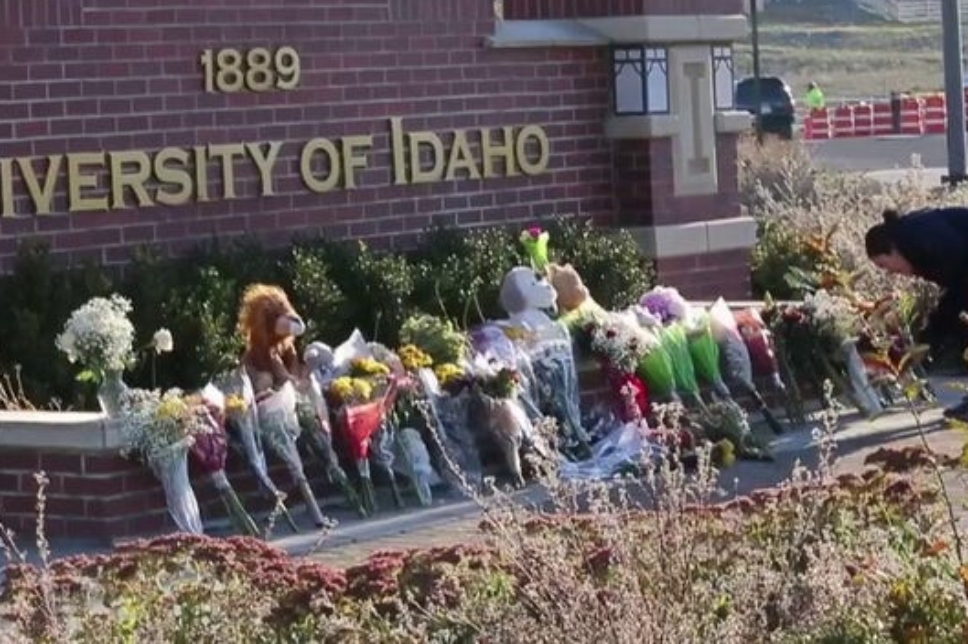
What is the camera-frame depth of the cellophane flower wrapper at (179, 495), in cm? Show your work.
Edges: (177, 443), (195, 535)
Physical span across the line of sight ≈ 39.1 cm
Apparent span = √((195 − 177)² + (535 − 443)²) = 94 px
Focal length ≈ 2570 px
Depth = focal length × physical span ÷ apparent span = 2570 × 39.1 ÷ 94 = 1069.0 cm
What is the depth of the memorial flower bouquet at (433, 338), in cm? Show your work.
Edges: (404, 319), (464, 357)
Physical span across the line of sight ≈ 33.4 cm
Apparent span = √((464 − 404)² + (357 − 319)²) = 71 px
Depth = focal length × physical span ÷ apparent span = 2570 × 33.4 ÷ 71 = 1209.0 cm
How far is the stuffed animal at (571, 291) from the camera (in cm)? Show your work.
Edges: (555, 263), (570, 313)
Physical span across the line of sight ≈ 26.9 cm
Apparent span = √((570 − 555)² + (313 − 263)²) = 52 px
Depth = focal length × physical span ÷ apparent span = 2570 × 26.9 ÷ 52 = 1329.5 cm
